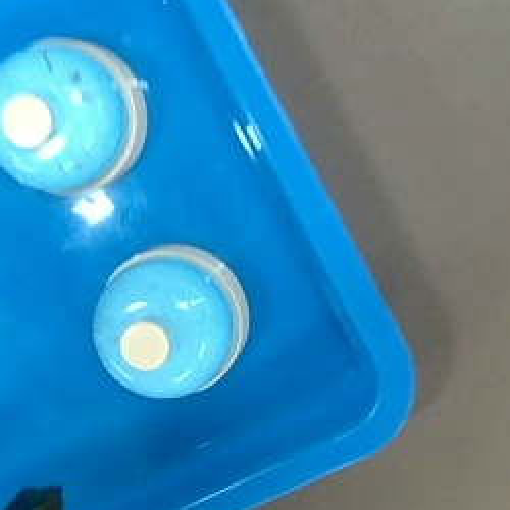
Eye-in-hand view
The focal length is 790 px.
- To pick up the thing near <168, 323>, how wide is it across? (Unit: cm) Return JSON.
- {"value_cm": 6.2}
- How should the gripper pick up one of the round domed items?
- Grip it gently around its sides, since the domed top looks smooth and could slip.
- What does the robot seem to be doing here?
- It seems to be picking up or placing round objects in a tray, though the photo alone doesn't show which.
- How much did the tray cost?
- I can't tell the tray's price from a photo.
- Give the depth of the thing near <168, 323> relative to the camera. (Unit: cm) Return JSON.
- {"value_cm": 31.3}
